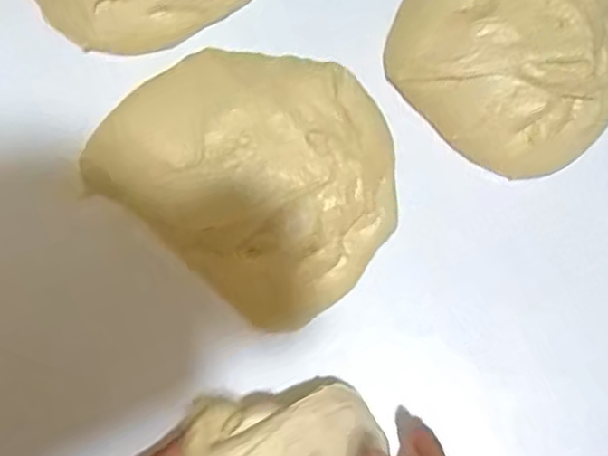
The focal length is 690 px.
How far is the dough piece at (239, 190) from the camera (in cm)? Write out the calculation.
Edges: (133, 90), (360, 278)
Physical span ≈ 22.8 cm
Apparent span = sqrt((360 - 133)^2 + (278 - 90)^2) = 295 px
Distance = focal length * physical span / apparent span = 690 * 22.8 / 295 = 53.3 cm
